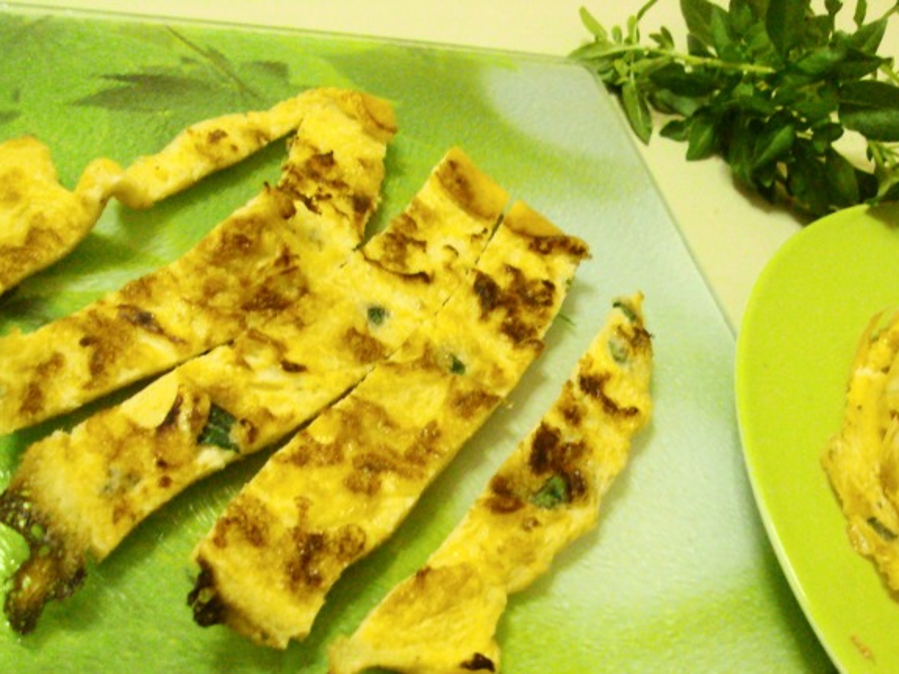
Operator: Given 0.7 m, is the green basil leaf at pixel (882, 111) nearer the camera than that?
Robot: yes
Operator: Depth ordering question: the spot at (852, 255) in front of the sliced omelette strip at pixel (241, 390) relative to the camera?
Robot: no
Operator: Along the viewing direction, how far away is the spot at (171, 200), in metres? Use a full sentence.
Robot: The camera depth at the spot at (171, 200) is 0.358 m.
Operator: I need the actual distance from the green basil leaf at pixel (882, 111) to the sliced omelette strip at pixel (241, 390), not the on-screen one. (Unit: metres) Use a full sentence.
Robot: The green basil leaf at pixel (882, 111) and the sliced omelette strip at pixel (241, 390) sit about 0.247 m from each other.
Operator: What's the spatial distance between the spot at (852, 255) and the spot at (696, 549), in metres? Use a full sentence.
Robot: A string stretched from the spot at (852, 255) to the spot at (696, 549) would measure 0.124 m.
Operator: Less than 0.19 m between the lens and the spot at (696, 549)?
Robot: no
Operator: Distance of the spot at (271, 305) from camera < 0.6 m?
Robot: yes
